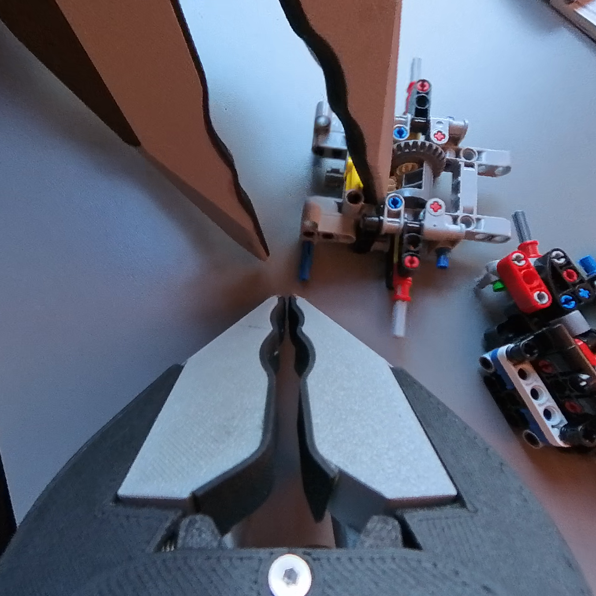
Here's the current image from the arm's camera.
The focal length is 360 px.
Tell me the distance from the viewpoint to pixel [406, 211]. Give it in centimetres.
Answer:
15.0 cm.
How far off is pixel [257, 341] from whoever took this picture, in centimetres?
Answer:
10.5 cm.
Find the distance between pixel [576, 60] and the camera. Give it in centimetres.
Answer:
21.1 cm.
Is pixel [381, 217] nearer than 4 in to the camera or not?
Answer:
No.
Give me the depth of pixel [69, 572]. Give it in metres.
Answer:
0.048 m.
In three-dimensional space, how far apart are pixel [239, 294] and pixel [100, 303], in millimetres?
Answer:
59 mm.
